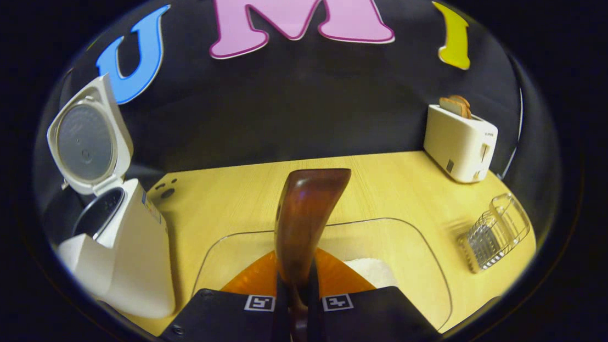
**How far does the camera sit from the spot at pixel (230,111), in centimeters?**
It's 33.7 cm away.

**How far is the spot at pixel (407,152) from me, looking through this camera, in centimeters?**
Looks like 45.4 cm.

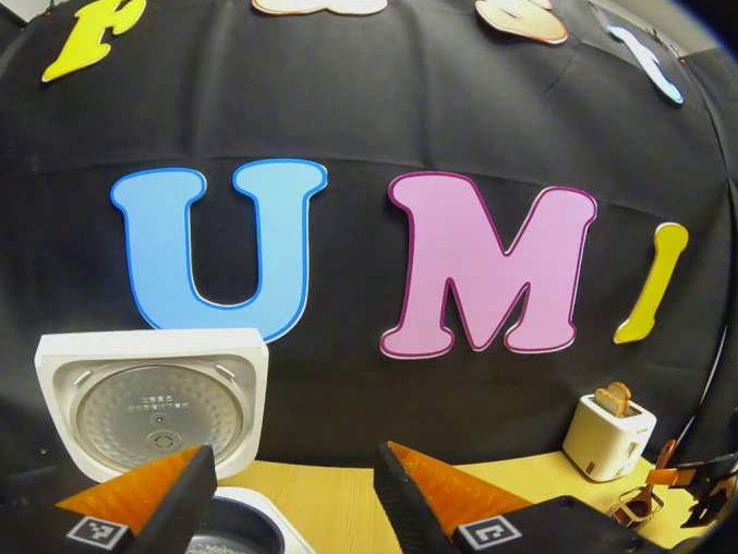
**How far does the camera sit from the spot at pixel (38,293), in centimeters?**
It's 43.6 cm away.

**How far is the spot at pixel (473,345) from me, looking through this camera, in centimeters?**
Looks like 55.5 cm.

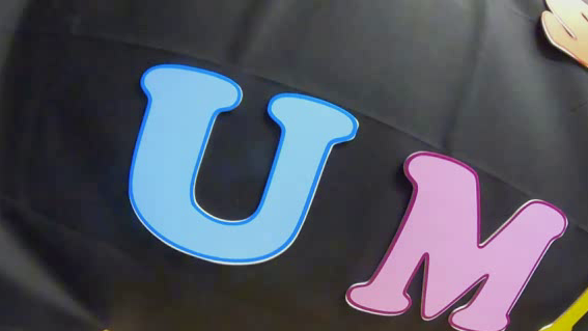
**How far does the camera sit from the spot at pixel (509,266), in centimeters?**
It's 48.3 cm away.

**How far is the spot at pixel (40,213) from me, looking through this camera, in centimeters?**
Looks like 50.5 cm.

